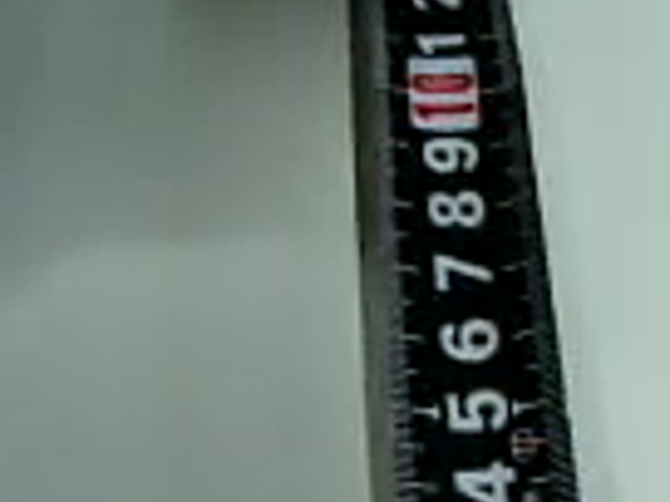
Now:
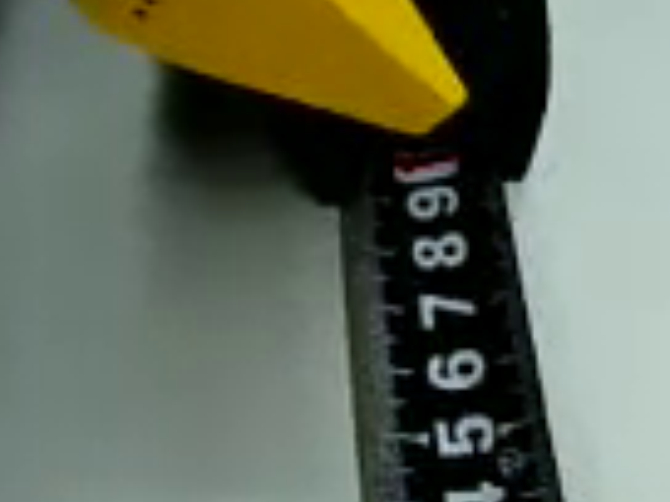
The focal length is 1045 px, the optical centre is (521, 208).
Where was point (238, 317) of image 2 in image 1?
[251, 77]
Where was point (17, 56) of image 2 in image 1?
out of view
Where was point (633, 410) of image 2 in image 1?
[617, 160]
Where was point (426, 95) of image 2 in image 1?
out of view
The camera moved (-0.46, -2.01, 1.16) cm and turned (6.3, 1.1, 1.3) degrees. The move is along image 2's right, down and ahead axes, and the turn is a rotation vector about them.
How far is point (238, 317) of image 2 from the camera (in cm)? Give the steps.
Match in image 1: (251, 77)
Lens distortion: too large to triangulate
Estimated depth ≈ 16.5 cm
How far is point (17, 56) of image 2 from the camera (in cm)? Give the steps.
Match in image 1: out of view, so can't triangulate
Estimated depth ≈ 20.0 cm
